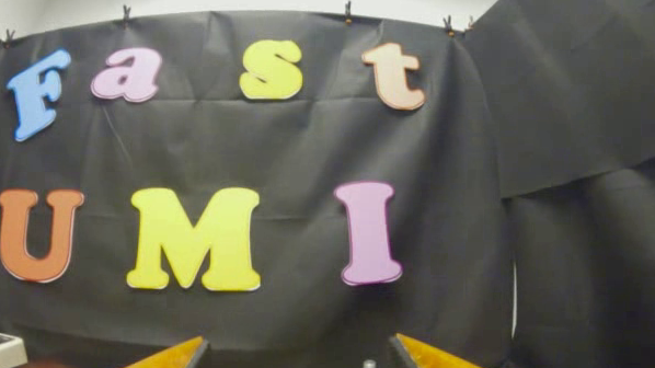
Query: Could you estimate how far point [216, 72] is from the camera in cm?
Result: 106.0cm
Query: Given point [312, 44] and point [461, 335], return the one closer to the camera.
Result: point [461, 335]
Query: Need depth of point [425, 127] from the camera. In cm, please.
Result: 106.7cm
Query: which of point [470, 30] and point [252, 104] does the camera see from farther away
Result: point [470, 30]
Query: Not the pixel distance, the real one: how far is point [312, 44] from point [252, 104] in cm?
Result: 35.5cm
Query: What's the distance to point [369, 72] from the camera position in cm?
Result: 113.7cm
